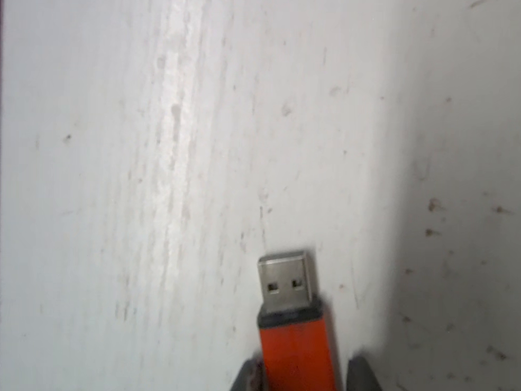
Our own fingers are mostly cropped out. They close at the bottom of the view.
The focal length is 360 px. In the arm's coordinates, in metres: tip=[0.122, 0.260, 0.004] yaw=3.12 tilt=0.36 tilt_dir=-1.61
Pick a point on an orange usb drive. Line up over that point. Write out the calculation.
Orange usb drive: pixel (301, 387)
Spot straight below the gripper: (305, 377)
Error right in the picture ≈ -0.002 m
Error up in the picture ≈ 0.000 m
Picture right, in the arm's axes = (cos(yaw), sin(yaw)) = (cos(3.12), sin(3.12)) = (-1.000, 0.022)
Picture up, in the arm's axes = (-sin(yaw), cos(yaw)) = (-0.022, -1.000)
Move = error right × picture right + error up × picture up = -0.002 × (-1.000, 0.022) + 0.000 × (-0.022, -1.000) = (0.002, 0.000) m
Goal = tip + move = (0.122, 0.260) + (0.002, 0.000) = (0.124, 0.260) m
Length of the move = √(0.002² + 0.000²) = 0.002 m
Lined up before moving (within 0.02 m)? 0.002 < 0.02, so yes
